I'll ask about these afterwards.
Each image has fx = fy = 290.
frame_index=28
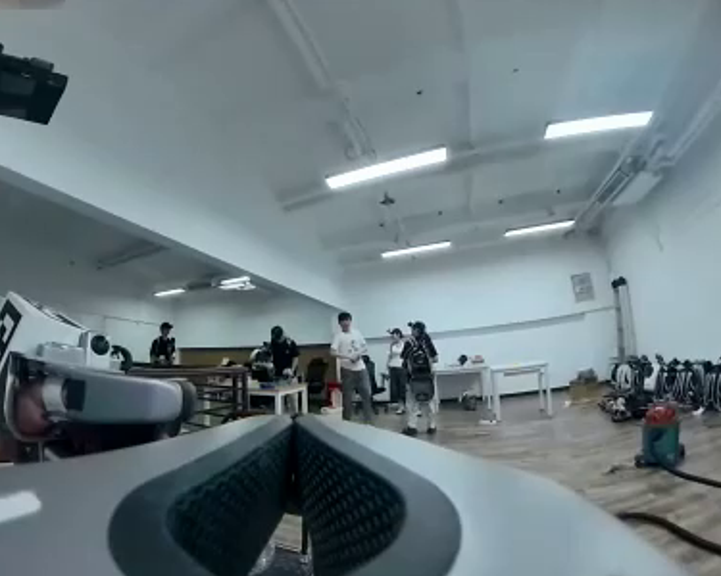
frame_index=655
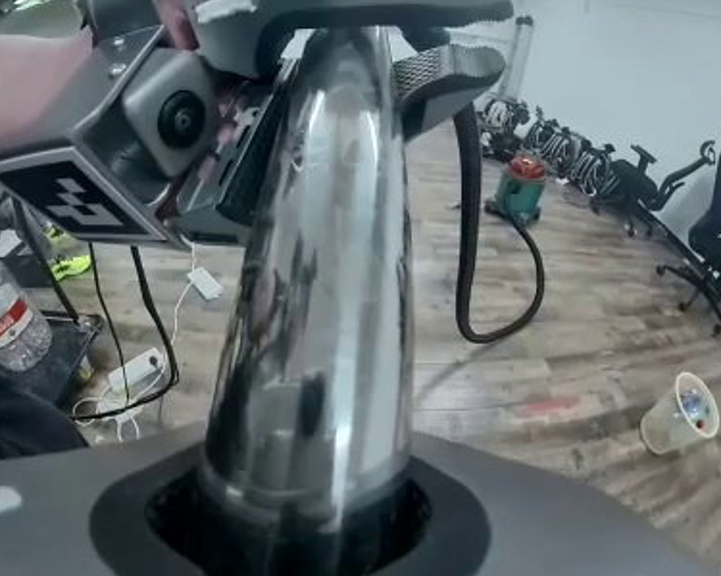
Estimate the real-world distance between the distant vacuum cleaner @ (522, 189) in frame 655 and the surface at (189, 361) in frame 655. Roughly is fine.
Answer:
2.2 m
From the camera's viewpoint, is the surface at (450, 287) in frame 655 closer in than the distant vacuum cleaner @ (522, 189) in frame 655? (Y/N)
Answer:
Y
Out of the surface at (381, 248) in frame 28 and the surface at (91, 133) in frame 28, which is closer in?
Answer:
the surface at (91, 133) in frame 28
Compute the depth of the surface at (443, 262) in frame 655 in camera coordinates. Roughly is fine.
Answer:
1.6 m
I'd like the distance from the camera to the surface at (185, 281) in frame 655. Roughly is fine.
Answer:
1.3 m
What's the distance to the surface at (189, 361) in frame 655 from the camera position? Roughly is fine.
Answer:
1.0 m
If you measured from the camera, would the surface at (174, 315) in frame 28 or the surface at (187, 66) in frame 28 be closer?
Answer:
the surface at (187, 66) in frame 28
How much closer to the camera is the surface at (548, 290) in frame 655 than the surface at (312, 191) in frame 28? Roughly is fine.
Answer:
2.6 m
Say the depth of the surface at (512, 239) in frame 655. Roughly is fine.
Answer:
1.9 m
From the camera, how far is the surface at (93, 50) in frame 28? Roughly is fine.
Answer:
1.4 m
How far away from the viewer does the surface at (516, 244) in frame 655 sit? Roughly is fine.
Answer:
1.8 m
